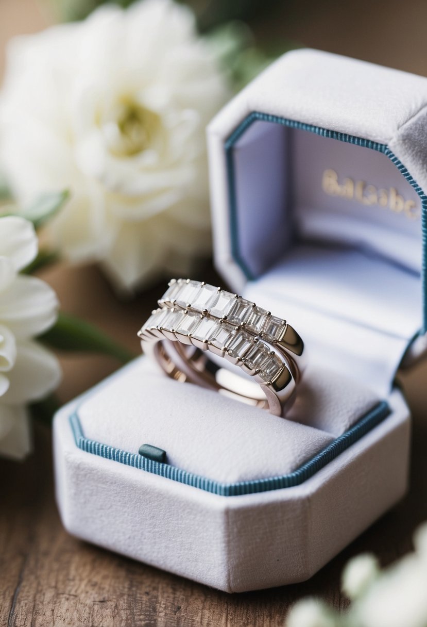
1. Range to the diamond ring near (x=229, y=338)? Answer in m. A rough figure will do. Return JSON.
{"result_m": 0.18}
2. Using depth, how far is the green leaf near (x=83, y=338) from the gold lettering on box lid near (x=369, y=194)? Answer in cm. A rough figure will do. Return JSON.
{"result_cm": 5}
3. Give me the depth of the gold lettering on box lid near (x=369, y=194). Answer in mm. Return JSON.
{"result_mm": 202}
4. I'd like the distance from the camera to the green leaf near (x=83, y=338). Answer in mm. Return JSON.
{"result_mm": 208}
